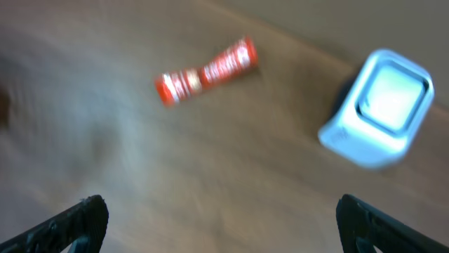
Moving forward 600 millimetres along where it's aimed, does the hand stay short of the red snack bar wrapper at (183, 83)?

No.

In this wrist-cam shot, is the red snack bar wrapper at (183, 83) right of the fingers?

No.

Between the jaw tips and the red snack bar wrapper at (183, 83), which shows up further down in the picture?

The jaw tips.

